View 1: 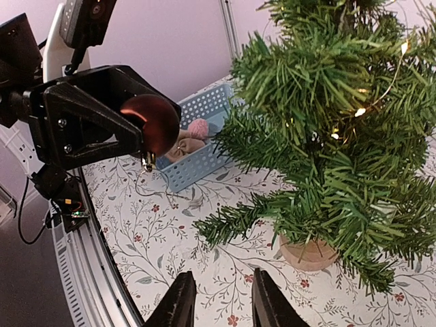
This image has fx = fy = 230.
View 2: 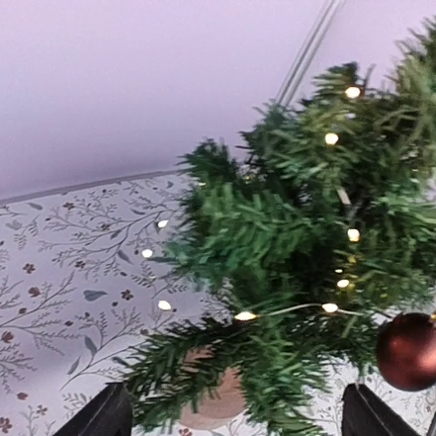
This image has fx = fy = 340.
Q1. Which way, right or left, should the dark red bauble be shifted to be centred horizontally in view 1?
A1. right

